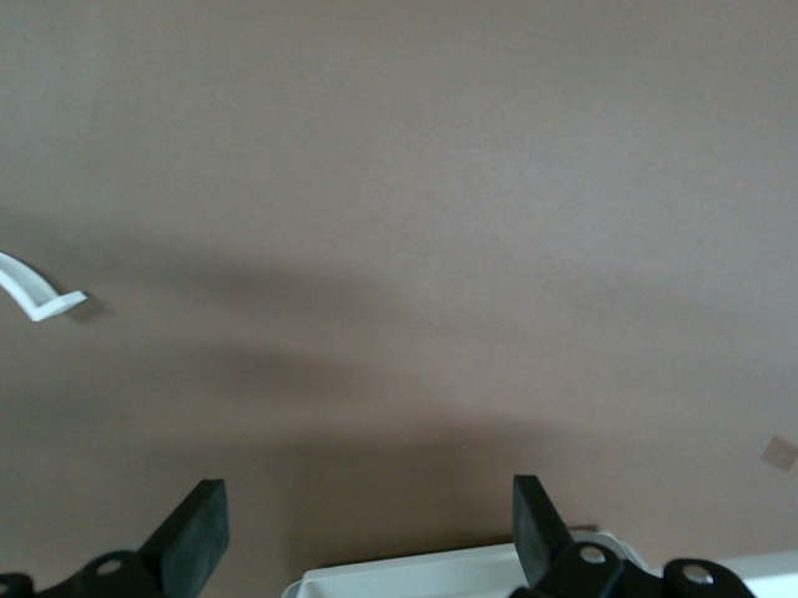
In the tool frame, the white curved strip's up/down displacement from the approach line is 5.8 cm up.
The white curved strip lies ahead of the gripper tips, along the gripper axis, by 17.2 cm.
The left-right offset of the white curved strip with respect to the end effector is 24.8 cm to the left.
